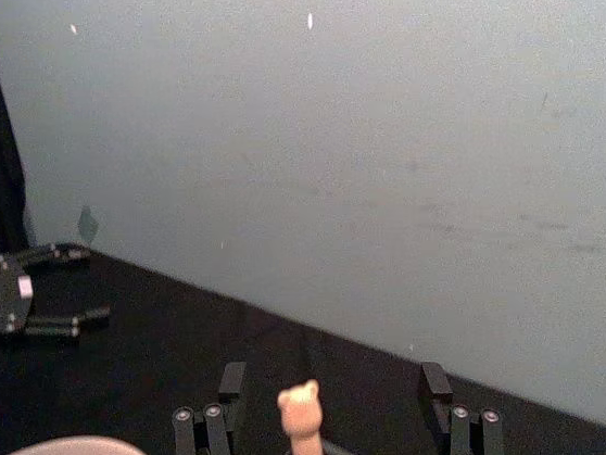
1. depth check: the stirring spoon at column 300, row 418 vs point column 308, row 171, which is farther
point column 308, row 171
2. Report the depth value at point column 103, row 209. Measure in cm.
75.8 cm
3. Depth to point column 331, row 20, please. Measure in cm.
44.4 cm
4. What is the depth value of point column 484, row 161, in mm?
396 mm
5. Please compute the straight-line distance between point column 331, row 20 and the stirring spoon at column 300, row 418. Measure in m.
0.395 m
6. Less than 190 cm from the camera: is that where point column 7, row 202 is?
yes
